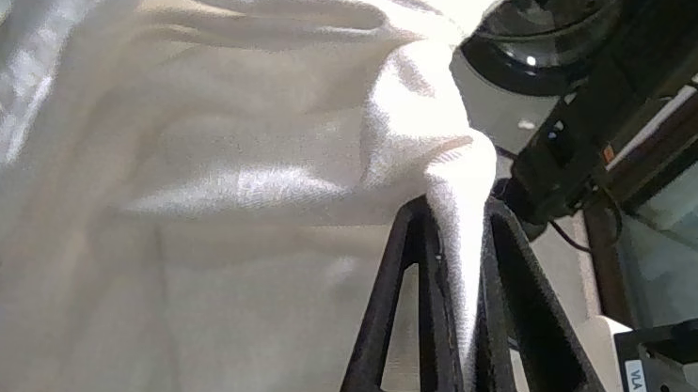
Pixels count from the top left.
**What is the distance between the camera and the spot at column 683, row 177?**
The depth is 158.6 cm.

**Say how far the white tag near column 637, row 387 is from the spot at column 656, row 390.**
Approximately 1.2 cm.

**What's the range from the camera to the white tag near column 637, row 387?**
The white tag near column 637, row 387 sits about 37.1 cm away.

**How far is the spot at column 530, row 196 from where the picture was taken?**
I'd estimate 67.2 cm.

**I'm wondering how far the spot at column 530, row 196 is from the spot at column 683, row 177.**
It's about 115.3 cm.

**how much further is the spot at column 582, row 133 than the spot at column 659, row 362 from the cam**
Looks like 20.4 cm.

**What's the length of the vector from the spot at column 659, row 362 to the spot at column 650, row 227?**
roughly 143.3 cm

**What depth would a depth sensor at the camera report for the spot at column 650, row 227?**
I'd say 166.5 cm.

